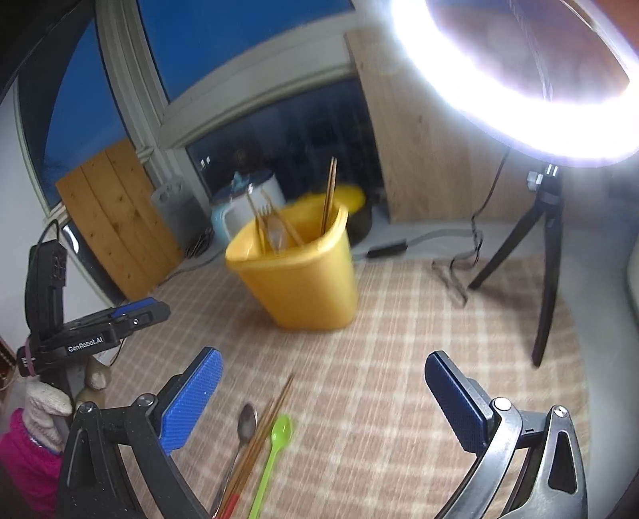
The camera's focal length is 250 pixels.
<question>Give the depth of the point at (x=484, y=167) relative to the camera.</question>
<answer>34.8 centimetres</answer>
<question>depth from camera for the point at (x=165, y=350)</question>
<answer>39.9 centimetres</answer>
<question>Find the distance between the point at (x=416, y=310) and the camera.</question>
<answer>31.3 centimetres</answer>
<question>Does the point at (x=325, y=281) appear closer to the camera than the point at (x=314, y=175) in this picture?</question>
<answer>yes</answer>
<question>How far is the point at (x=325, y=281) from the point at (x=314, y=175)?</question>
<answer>44.8 centimetres</answer>
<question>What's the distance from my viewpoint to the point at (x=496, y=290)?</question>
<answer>28.6 centimetres</answer>
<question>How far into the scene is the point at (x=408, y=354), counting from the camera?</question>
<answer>27.0 centimetres</answer>
